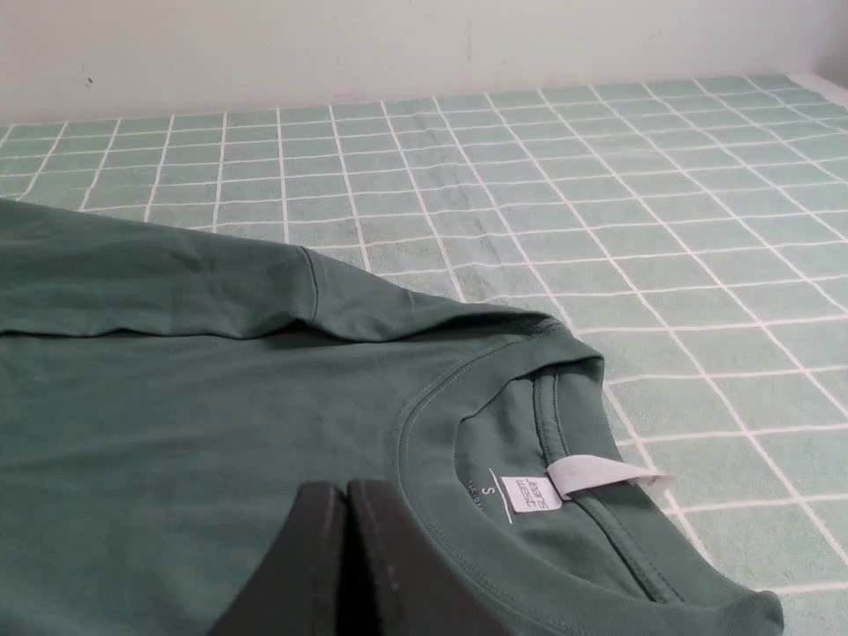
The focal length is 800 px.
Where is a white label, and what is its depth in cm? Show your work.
Pixel: (533, 492)
Edges: (507, 495), (556, 492)
Size in pixels = √((556 - 507)² + (495 - 492)²) = 49 px
Real size ≈ 2.0 cm
Distance = focal length · real size / size in pixels = 800 · 2.0 / 49 = 32.7 cm
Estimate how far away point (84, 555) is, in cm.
30.8
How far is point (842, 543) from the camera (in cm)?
29.7
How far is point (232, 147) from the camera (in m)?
0.671
